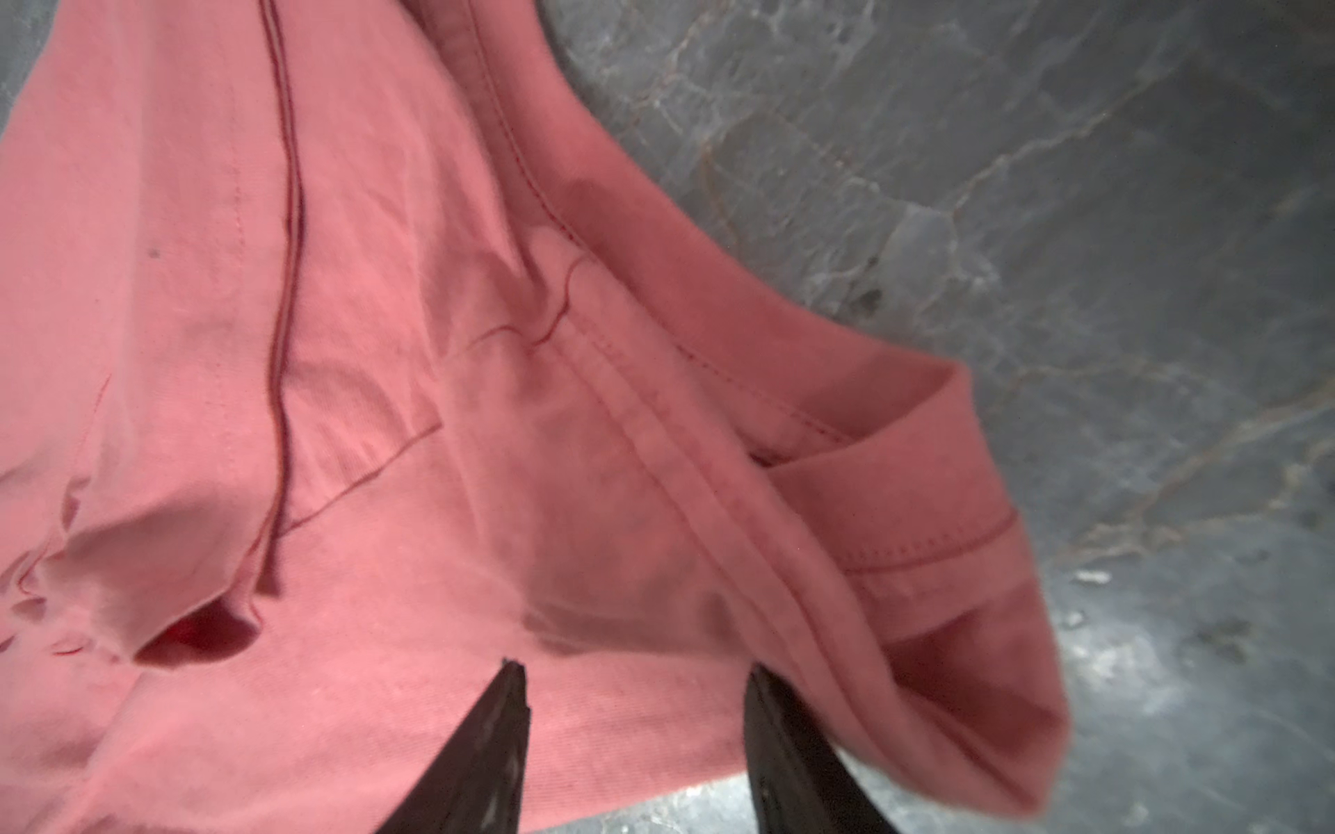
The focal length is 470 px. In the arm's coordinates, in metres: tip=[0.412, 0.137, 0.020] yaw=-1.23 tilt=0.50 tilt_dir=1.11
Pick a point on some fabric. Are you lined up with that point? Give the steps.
Fabric: at (414, 415)
Going straight down, the gripper lands at: (640, 674)
Offset right in the image ≈ -0.053 m
Offset up in the image ≈ 0.049 m
Image right, in the arm's axes = (cos(yaw), sin(yaw)) = (cos(-1.23), sin(-1.23)) = (0.334, -0.942)
Image up, in the arm's axes = (-sin(yaw), cos(yaw)) = (0.942, 0.334)
Move = offset right × image right + offset up × image up = -0.053 × (0.334, -0.942) + 0.049 × (0.942, 0.334) = (0.028, 0.066) m
Goal = tip + move = (0.412, 0.137) + (0.028, 0.066) = (0.440, 0.203) m
Distance to move = √(0.028² + 0.066²) = 0.072 m
Lined up (within 0.02 m)? 0.072 ≥ 0.02, so no
